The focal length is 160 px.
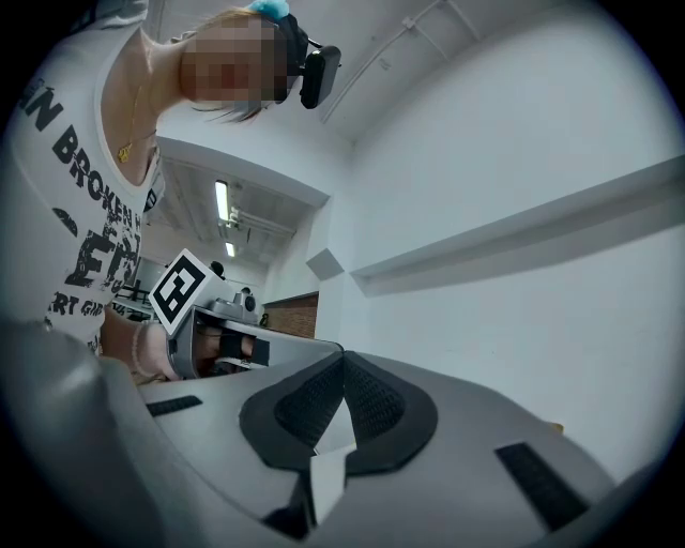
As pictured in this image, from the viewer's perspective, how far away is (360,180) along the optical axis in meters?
1.34

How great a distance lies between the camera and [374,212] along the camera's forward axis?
105.3 centimetres

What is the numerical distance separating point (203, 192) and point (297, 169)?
3179 mm

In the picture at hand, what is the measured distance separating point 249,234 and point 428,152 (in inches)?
184.69

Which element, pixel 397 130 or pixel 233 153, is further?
pixel 397 130

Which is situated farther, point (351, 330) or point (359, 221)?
point (359, 221)

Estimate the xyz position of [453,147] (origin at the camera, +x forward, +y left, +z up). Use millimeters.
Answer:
(595, -543, 628)

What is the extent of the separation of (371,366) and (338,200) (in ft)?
4.44

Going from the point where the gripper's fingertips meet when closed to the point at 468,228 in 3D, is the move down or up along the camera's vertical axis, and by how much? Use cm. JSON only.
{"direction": "up", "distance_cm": 21.8}

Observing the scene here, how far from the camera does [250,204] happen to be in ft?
9.72

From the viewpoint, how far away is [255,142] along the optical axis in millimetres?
1030

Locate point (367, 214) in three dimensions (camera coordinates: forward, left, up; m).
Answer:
(1.113, -0.164, 0.414)

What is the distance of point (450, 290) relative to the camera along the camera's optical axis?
0.67 meters

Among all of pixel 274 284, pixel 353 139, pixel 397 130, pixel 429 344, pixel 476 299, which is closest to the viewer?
pixel 476 299

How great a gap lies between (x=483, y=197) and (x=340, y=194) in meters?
1.07

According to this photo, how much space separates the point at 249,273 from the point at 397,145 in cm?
641.2

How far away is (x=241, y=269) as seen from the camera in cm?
565.2

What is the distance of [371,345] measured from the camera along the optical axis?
101.3 cm

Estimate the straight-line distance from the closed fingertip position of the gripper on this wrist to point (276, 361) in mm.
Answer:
55

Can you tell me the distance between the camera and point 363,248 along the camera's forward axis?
106.0 cm

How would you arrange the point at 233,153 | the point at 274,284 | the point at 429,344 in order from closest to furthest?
the point at 429,344
the point at 233,153
the point at 274,284

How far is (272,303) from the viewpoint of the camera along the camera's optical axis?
4.28 metres

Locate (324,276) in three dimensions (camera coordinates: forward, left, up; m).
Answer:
(1.382, 0.173, -0.038)

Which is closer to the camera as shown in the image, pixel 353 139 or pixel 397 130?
pixel 397 130

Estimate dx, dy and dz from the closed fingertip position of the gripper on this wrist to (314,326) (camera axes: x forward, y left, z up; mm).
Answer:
(1791, 369, -618)

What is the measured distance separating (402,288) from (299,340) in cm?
87.7

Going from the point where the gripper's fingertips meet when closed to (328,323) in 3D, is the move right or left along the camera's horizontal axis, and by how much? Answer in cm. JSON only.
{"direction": "left", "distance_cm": 12.0}
